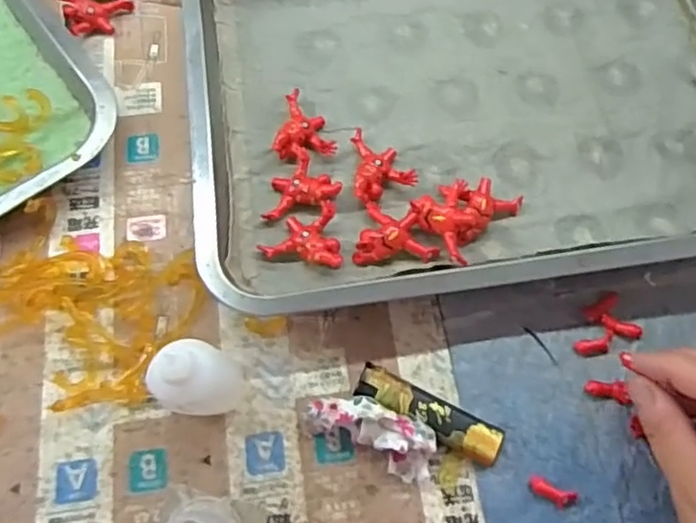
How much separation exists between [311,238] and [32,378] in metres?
0.167

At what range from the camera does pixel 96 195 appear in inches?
15.46

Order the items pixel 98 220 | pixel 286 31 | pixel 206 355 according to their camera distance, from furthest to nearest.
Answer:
pixel 286 31
pixel 98 220
pixel 206 355

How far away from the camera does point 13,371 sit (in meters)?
0.355

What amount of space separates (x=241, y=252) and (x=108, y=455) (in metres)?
0.124

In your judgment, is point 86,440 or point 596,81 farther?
point 596,81

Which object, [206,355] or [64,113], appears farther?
[64,113]

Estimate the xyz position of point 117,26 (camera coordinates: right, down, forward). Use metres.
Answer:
(-0.157, -0.159, 0.430)

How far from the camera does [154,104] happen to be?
414mm

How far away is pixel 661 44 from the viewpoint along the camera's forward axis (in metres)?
0.431

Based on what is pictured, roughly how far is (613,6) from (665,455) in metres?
0.299

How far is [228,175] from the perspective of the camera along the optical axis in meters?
0.375

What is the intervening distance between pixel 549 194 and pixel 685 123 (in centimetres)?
10.9

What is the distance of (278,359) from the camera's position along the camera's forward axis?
1.187 feet

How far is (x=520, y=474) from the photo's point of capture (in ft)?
1.129

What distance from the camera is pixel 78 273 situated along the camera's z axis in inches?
14.63

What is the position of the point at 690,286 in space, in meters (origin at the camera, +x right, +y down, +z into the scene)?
(0.200, 0.014, 0.381)

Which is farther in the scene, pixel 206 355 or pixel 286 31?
pixel 286 31

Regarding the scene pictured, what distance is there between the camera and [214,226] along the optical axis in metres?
0.349

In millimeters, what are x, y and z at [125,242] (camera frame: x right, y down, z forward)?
(-129, -11, 379)

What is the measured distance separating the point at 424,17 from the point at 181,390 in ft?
0.970

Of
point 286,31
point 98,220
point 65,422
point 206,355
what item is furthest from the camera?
point 286,31

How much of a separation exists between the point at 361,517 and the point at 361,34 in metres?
0.297
